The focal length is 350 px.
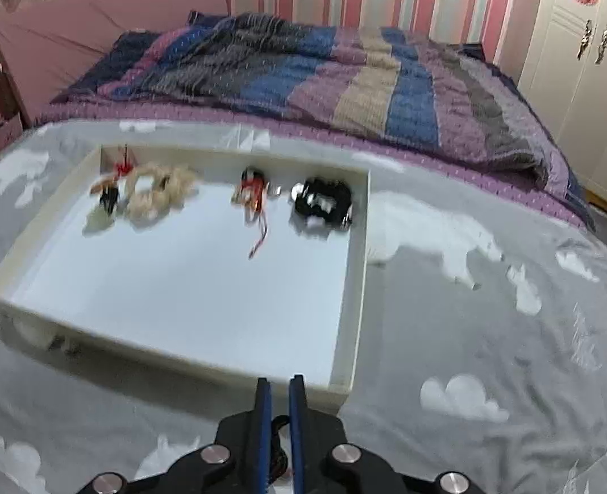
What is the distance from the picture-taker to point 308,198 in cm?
35.8

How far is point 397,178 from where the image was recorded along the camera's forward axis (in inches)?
16.37

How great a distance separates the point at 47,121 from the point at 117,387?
4.861 feet

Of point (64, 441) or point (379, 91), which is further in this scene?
point (379, 91)

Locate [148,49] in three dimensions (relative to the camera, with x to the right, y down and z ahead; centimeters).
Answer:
(-70.3, -97.0, 136.3)

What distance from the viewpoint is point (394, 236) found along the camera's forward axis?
0.35 m

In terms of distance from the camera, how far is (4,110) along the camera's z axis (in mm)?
1085

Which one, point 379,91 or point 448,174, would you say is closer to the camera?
point 448,174

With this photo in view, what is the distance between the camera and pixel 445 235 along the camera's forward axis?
0.35m

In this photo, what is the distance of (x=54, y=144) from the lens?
0.45 meters

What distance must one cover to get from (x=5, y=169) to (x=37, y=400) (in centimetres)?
43.2

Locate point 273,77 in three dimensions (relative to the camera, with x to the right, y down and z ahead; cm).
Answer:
(-10.3, -64.3, 121.0)

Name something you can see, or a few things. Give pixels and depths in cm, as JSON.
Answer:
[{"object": "bed", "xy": [476, 331], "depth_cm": 27.8}]

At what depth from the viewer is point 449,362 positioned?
10.08 inches

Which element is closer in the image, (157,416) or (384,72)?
(157,416)

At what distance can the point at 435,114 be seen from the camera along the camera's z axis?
107.5 cm

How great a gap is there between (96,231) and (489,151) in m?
1.04

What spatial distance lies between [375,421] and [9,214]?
18.99 inches
